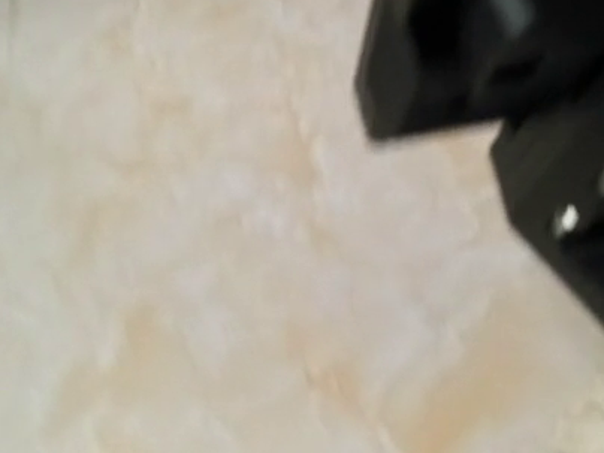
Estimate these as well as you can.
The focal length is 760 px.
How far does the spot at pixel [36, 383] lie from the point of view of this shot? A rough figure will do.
21 cm

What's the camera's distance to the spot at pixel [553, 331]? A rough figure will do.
19 cm

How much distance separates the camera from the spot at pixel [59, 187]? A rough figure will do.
28 cm

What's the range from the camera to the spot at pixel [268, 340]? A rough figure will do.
21 cm

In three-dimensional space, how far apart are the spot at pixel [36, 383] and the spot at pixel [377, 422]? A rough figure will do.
10 cm

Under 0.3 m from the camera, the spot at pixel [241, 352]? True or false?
True

